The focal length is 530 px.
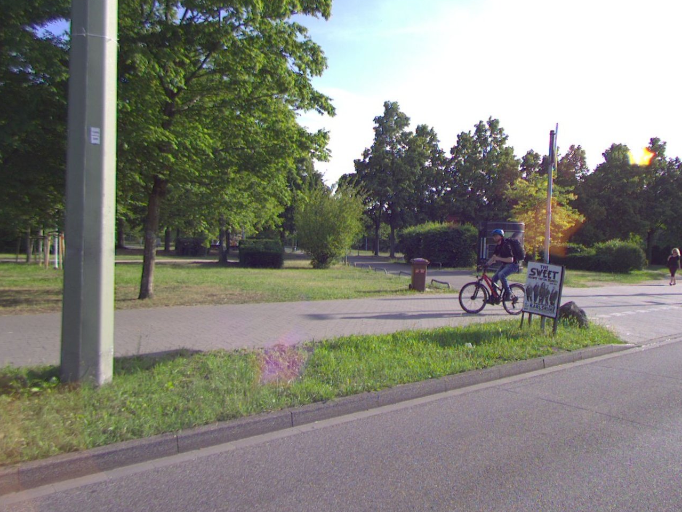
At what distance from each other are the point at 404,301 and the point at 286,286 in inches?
159

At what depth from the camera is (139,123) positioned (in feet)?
29.8

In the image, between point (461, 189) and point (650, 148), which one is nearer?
point (461, 189)

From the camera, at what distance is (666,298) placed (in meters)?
16.0

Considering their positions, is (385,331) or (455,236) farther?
(455,236)

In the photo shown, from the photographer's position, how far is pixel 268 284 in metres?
15.5

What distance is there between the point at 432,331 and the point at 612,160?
52277 mm

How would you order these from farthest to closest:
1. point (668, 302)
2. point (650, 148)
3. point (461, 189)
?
point (650, 148) > point (461, 189) > point (668, 302)

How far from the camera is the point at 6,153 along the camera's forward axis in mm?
9499

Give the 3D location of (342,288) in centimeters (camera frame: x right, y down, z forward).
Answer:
(5, 87, 1460)

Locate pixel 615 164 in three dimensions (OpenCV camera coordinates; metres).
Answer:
(27.26, -8.76, 50.84)

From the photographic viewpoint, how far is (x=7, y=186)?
30.5ft

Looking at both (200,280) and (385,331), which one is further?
(200,280)

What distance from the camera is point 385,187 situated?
4404 centimetres

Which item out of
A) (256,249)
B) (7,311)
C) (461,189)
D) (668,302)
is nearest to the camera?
(7,311)

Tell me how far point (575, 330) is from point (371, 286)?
7.49 m

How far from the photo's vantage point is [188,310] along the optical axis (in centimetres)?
966

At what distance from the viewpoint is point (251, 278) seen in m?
17.7

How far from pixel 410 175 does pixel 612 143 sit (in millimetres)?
24264

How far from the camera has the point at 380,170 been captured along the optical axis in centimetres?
4902

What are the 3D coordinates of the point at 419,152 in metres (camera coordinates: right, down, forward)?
(7.44, -9.28, 49.02)

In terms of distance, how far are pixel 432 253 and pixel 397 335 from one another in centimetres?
2506

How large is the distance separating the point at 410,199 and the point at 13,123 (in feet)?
134
